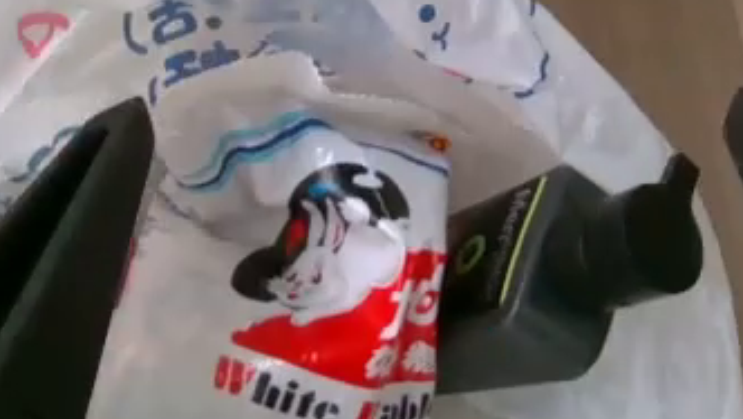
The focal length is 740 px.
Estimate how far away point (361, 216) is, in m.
0.23
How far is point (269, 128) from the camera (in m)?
0.24
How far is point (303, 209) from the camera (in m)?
0.24
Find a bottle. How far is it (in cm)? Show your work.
Position in the image: (567, 254)
Edge pixels: (554, 169), (578, 374)
Apparent span = √((578 − 554)² + (374 − 169)²) = 206 px
Physical span ≈ 6.5 cm
Distance = focal length × physical span ÷ apparent span = 740 × 6.5 ÷ 206 = 23.3 cm
